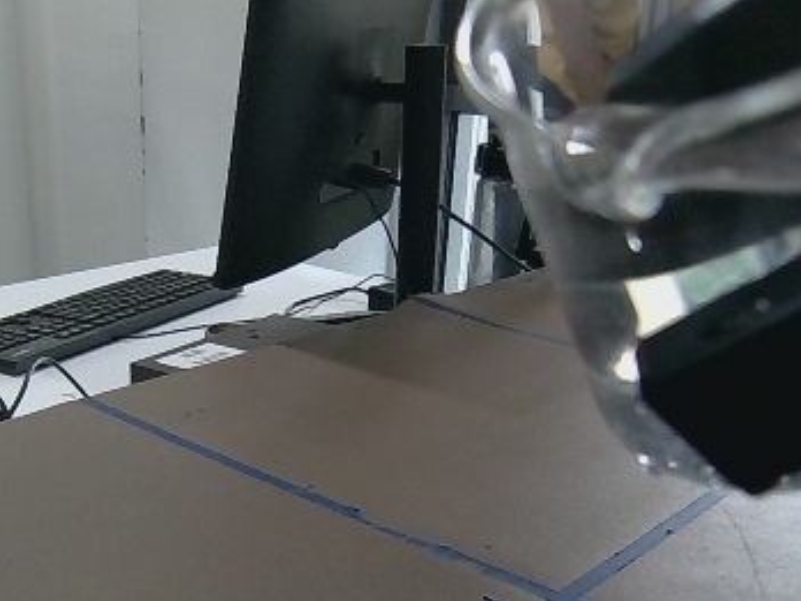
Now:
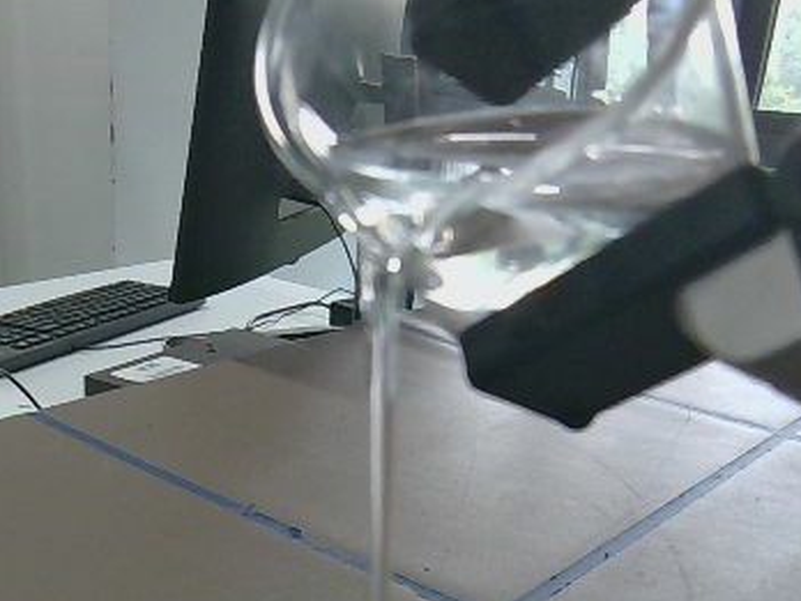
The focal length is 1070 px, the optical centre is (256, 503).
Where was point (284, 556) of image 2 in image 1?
[345, 535]
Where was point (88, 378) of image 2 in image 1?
[134, 366]
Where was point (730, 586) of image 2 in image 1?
[796, 560]
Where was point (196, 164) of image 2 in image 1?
[241, 149]
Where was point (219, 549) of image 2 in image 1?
[280, 529]
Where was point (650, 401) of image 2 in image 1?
hidden
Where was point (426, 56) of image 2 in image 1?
moved
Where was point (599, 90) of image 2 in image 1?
moved
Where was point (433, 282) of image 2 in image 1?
moved
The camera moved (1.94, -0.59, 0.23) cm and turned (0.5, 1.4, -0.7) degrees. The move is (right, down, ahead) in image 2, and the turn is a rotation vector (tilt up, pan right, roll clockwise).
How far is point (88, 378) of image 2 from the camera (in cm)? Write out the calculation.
Same point in image 1: (134, 366)
Lens distortion: small
Corrected for the turn = (134, 366) rotated by (-0.5, -1.4, 0.7) degrees = (109, 373)
Disparity in x = 109 - 88 = 21 px
Pixels from centre = 109 - 256 = -147 px
Depth = (focal length × move right - pixels from centre × move ahead) / disparity = (1070 × 1.94 - (-147) × 0.23) / 21 = (2075.8 - (-33.81)) / 21 = 2109.61 / 21 = 100.5 cm
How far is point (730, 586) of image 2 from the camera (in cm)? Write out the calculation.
Same point in image 1: (796, 560)
Lens distortion: small
Corrected for the turn = (796, 560) rotated by (-0.5, -1.4, 0.7) degrees = (763, 575)
Disparity in x = 763 - 730 = 33 px
Pixels from centre = 763 - 256 = 507 px
Depth = (focal length × move right - pixels from centre × move ahead) / disparity = (1070 × 1.94 - 507 × 0.23) / 33 = (2075.8 - 116.61) / 33 = 1959.19 / 33 = 59.4 cm
